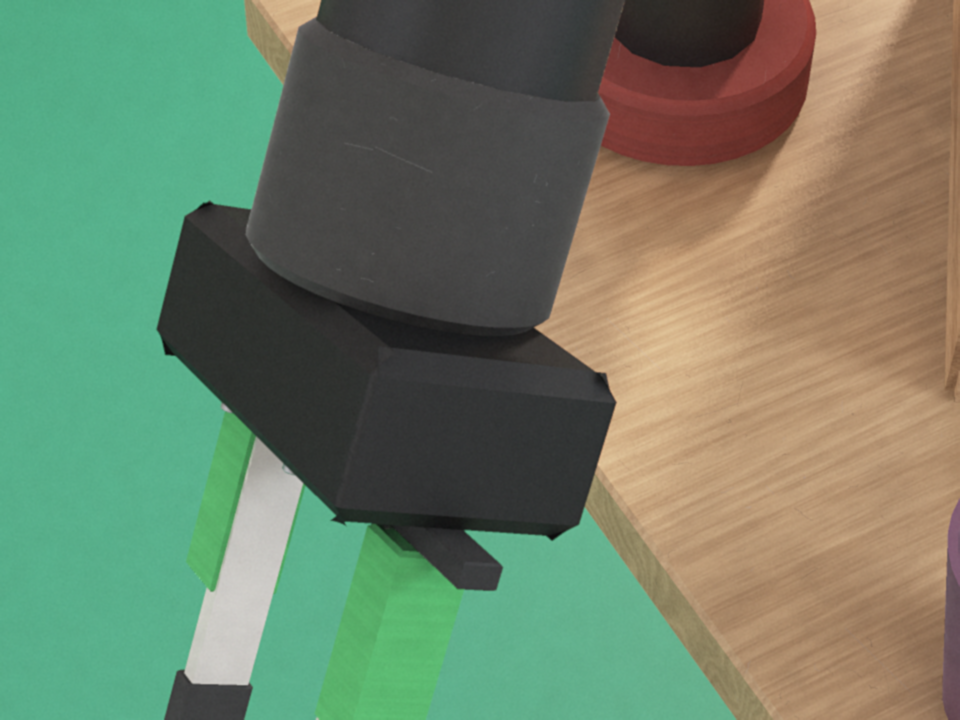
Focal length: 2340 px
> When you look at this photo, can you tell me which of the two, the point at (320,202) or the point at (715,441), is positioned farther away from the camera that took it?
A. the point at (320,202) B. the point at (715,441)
B. the point at (715,441)
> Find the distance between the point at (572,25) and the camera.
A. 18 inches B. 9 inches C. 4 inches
A. 18 inches
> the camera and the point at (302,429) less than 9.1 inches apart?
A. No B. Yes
A. No
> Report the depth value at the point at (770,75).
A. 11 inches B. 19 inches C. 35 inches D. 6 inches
C. 35 inches
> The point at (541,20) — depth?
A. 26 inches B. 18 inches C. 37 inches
B. 18 inches
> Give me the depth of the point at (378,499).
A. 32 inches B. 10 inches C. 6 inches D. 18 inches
D. 18 inches
